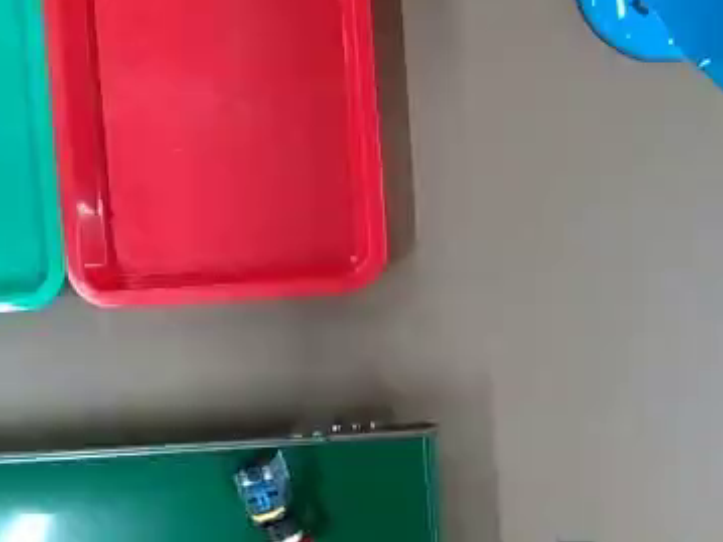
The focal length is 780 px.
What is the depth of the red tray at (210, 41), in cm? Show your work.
Actual span ~ 25.9 cm
Edges: (54, 103), (373, 77)
Span in the image = sqrt((373 - 54)**2 + (103 - 77)**2) = 320 px
Distance = focal length * actual span / span in the image = 780 * 25.9 / 320 = 63.1 cm
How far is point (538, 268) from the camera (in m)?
0.639
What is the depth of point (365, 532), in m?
0.593
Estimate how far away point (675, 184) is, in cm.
62.8
